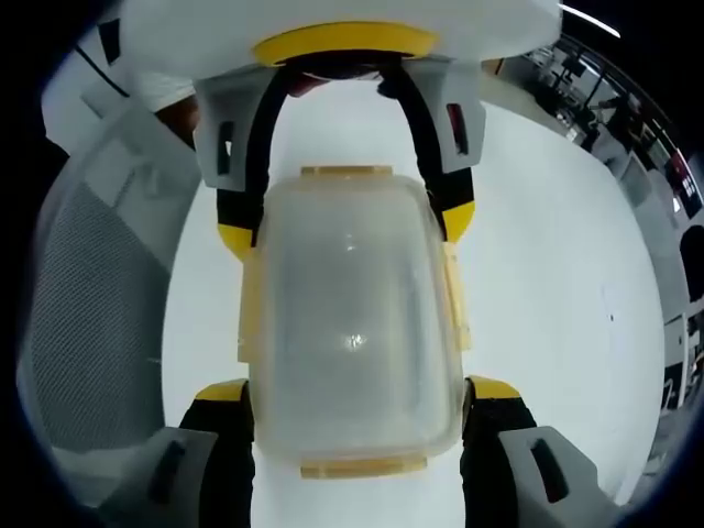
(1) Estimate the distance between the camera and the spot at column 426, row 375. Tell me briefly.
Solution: Approximately 12.7 cm.
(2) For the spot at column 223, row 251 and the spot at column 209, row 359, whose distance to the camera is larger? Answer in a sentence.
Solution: The spot at column 223, row 251 lies farther out.
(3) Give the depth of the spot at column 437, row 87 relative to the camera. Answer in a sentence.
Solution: The camera is 6.0 cm from the spot at column 437, row 87.
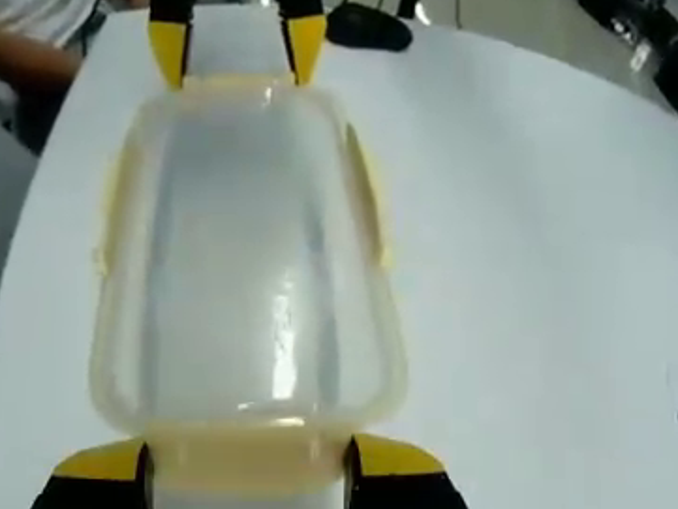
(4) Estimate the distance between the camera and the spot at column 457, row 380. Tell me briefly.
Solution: Approximately 24.1 cm.
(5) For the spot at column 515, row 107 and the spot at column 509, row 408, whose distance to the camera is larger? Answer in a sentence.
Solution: The spot at column 515, row 107 lies farther out.
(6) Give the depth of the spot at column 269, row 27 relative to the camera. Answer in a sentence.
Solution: The camera is 37.6 cm from the spot at column 269, row 27.
